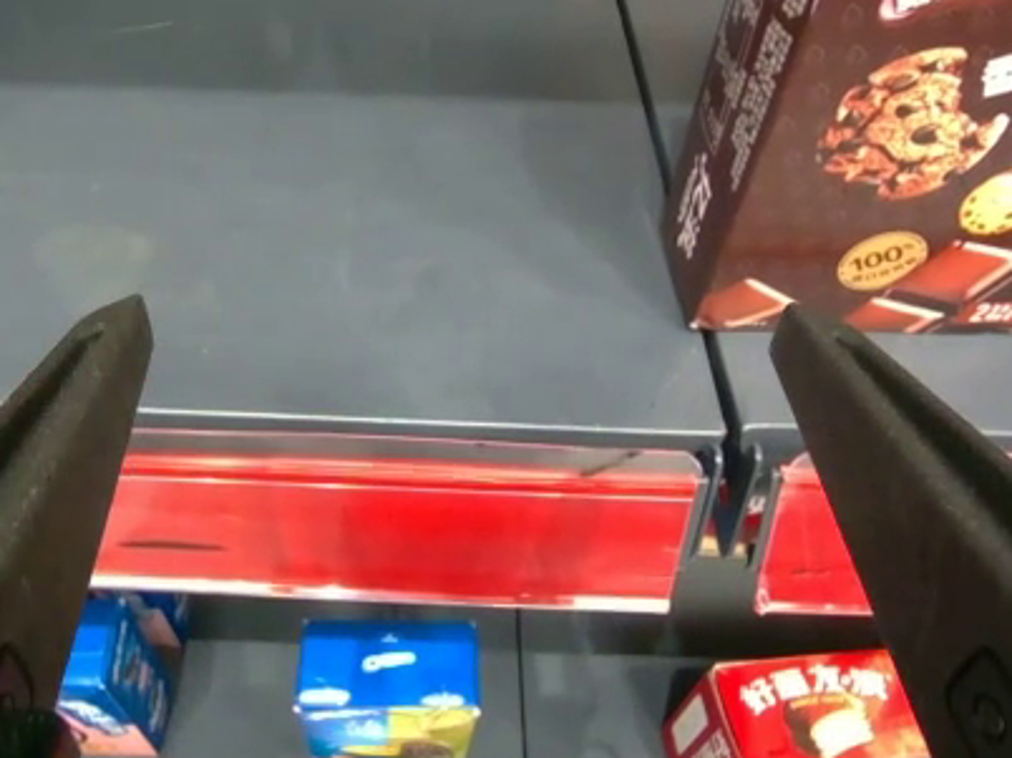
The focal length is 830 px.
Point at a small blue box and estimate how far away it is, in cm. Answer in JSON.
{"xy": [391, 693], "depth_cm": 43.8}
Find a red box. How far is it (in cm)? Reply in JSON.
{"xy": [791, 731], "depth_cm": 43.4}
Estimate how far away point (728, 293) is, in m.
0.206
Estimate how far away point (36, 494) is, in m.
0.086
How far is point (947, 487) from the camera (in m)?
0.089
